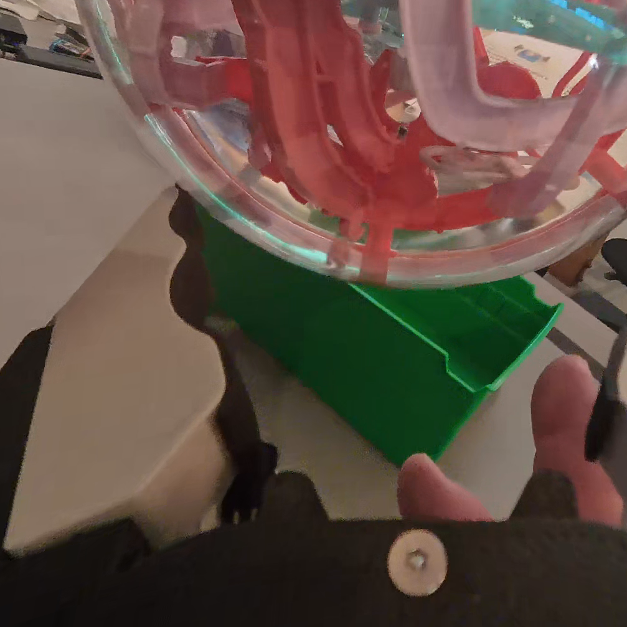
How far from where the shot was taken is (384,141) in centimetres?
9.6

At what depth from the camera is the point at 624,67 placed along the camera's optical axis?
75 mm

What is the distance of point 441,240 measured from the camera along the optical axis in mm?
108

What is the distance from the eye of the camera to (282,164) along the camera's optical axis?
0.105m

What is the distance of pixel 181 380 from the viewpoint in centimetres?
8.1

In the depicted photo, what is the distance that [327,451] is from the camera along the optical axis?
0.370 metres

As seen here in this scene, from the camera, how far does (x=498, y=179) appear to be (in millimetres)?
96

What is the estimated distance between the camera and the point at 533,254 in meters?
0.107

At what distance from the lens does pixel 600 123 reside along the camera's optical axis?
0.270ft

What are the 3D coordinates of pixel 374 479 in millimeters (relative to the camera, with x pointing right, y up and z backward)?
(48, -105, -363)

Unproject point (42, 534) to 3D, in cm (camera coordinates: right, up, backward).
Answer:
(-2.7, -2.2, -6.9)
